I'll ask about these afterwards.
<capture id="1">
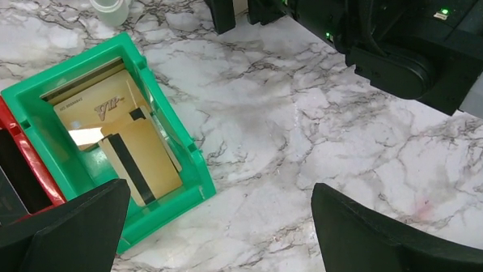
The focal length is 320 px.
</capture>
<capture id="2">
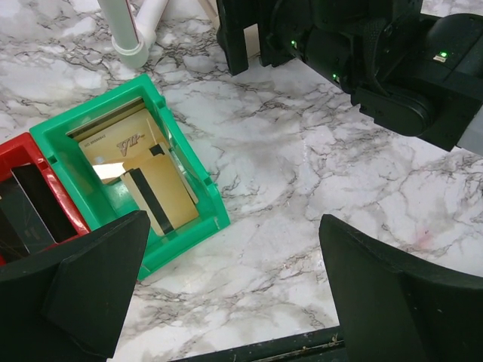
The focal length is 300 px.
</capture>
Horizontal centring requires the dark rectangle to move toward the right.
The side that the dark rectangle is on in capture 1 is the left.
